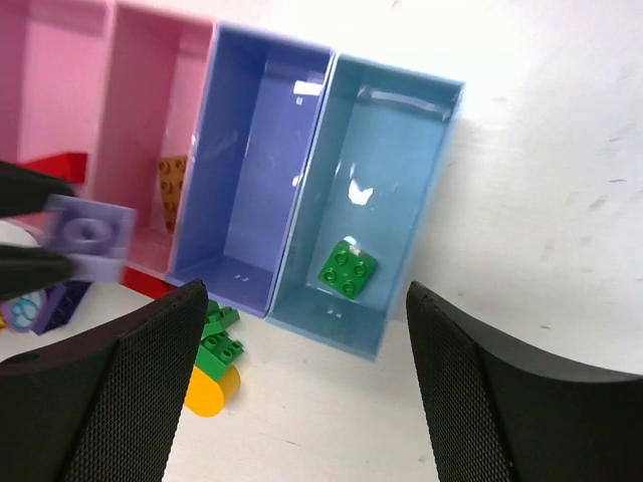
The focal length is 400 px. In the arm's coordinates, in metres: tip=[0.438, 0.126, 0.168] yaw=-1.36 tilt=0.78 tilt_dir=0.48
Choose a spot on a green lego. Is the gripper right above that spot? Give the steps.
Green lego: pixel (349, 268)
Going straight down, the gripper lands at: (366, 240)
Error right in the picture ≈ -0.009 m
Error up in the picture ≈ -0.019 m
Picture right, in the arm's axes = (cos(yaw), sin(yaw)) = (cos(-1.36), sin(-1.36)) = (0.209, -0.978)
Picture up, in the arm's axes = (-sin(yaw), cos(yaw)) = (0.978, 0.209)
Move = error right × picture right + error up × picture up = -0.009 × (0.209, -0.978) + (-0.019) × (0.978, 0.209) = (-0.020, 0.005) m
Goal = tip + move = (0.438, 0.126) + (-0.020, 0.005) = (0.418, 0.131) m
Length of the move = √((-0.020)² + 0.005²) = 0.021 m
Lined up (within 0.02 m)? 0.021 ≥ 0.02, so no
